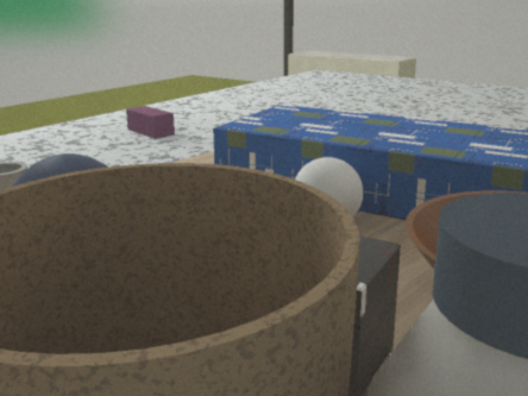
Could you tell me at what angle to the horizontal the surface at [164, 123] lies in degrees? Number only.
90
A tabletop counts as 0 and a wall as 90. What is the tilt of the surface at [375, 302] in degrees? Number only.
90
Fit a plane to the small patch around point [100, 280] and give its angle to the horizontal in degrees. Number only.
88
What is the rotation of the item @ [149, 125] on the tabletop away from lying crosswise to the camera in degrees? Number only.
47
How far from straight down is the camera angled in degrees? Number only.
69
